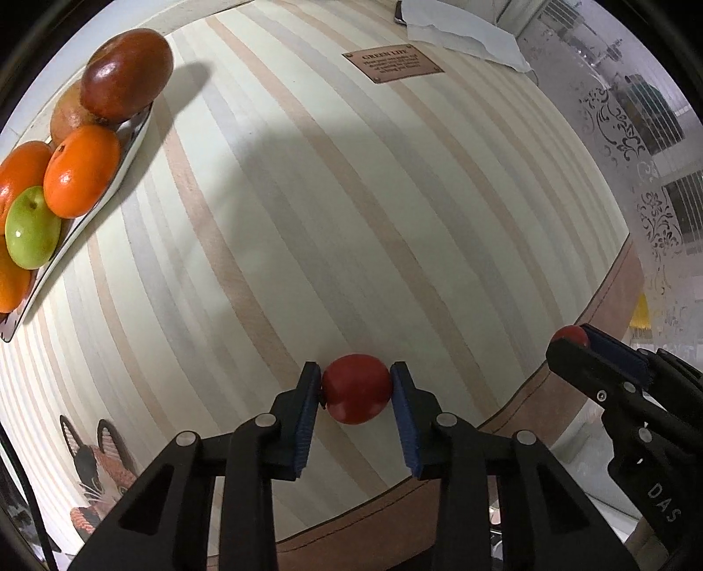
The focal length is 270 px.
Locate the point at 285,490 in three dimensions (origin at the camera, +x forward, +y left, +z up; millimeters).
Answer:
(117, 37, -105)

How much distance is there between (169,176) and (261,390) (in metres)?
0.13

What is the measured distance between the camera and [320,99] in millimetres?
137

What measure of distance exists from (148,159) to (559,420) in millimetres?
344

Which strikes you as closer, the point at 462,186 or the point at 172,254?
the point at 172,254

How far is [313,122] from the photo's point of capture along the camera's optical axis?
0.14m

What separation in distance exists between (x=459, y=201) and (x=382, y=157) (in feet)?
0.17

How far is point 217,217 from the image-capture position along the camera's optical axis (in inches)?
4.86

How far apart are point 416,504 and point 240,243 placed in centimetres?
18.1

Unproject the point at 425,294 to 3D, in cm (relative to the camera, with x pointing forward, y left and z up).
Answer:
(13.5, -3.7, 0.2)

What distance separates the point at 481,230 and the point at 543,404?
0.13m

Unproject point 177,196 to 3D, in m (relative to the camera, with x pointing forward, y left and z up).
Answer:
(0.121, 0.099, 0.057)

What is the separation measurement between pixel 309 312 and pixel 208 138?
0.12 metres

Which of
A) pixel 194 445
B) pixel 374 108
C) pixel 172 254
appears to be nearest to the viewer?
pixel 194 445

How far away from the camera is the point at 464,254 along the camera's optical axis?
140 mm

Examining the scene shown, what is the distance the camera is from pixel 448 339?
13.5 cm

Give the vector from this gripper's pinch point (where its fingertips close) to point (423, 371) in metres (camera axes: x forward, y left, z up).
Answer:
(0.002, -0.037, -0.003)

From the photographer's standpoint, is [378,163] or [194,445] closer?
[194,445]

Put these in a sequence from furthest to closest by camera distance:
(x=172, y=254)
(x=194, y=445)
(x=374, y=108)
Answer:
(x=374, y=108), (x=172, y=254), (x=194, y=445)

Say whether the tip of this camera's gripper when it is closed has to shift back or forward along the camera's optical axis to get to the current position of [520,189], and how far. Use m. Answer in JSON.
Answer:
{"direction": "forward", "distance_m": 0.022}

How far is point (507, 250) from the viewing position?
14.6 cm

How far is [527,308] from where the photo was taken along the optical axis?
14.5 cm

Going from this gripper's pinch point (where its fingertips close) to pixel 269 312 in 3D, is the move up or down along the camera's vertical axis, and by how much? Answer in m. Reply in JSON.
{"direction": "up", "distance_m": 0.028}

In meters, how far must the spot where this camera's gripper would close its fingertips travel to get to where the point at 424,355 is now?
0.04

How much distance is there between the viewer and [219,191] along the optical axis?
124 millimetres

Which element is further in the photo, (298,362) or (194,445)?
(298,362)

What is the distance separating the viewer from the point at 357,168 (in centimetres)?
13.6
